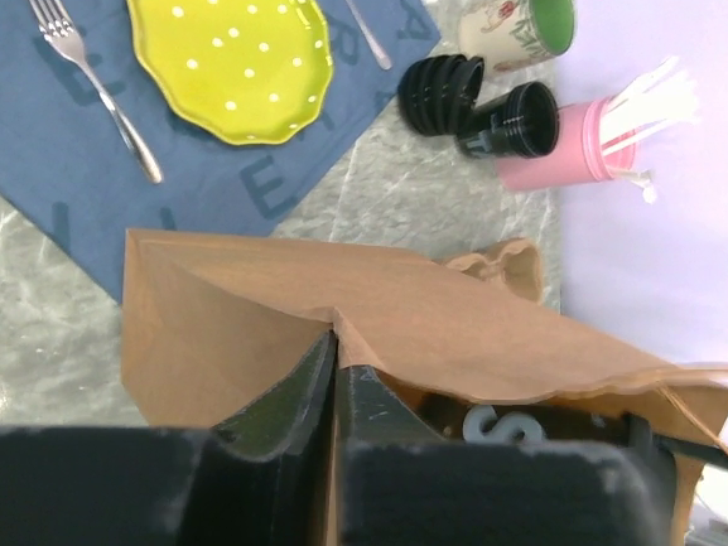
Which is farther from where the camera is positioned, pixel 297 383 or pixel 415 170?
pixel 415 170

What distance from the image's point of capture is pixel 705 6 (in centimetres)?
67.9

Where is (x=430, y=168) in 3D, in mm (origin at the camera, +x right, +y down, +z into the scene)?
(86, -134, 639)

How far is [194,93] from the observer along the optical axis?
44.0cm

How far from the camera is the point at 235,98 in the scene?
46.4 centimetres

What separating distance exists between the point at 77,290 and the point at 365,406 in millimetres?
386

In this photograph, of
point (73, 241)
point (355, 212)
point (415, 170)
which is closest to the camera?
point (73, 241)

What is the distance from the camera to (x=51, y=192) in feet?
1.232

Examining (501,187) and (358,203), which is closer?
(358,203)

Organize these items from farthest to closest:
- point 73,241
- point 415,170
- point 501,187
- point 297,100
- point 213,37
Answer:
point 501,187
point 415,170
point 297,100
point 213,37
point 73,241

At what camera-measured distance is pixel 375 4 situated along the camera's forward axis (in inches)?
22.58

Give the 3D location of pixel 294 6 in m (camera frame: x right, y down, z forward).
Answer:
(-0.070, -0.267, 0.499)

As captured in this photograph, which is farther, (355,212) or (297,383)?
(355,212)

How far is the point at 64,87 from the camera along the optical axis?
382mm

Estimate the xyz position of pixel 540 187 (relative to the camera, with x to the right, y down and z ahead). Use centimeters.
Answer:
(25.3, -12.3, 71.2)

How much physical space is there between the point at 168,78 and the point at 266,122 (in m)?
0.097

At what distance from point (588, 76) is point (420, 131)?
1.291 feet

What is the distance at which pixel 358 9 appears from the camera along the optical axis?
0.558 metres

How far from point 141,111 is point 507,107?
1.300 feet

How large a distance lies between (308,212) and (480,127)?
25.2 cm

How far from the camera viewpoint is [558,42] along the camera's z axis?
0.619m

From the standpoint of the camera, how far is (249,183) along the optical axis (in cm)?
48.1

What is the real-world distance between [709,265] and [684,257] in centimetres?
3.4
